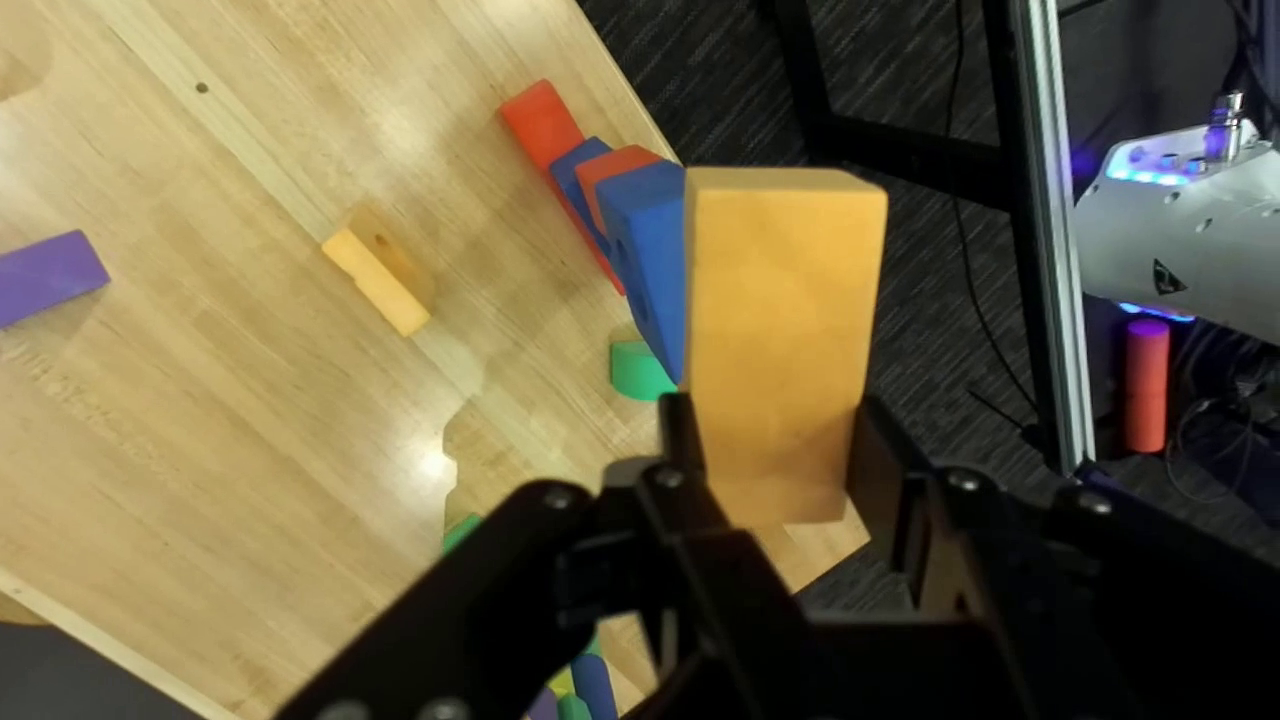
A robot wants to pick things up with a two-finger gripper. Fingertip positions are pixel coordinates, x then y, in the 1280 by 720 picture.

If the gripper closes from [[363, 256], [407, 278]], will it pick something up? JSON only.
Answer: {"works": false, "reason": "too_narrow"}

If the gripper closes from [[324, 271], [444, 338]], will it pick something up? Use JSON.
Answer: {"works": false, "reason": "slips"}

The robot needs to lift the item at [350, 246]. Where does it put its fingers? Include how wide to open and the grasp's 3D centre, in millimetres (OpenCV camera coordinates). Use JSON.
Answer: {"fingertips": [[321, 232], [445, 300]], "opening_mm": 86, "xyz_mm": [-166, -60, 478]}

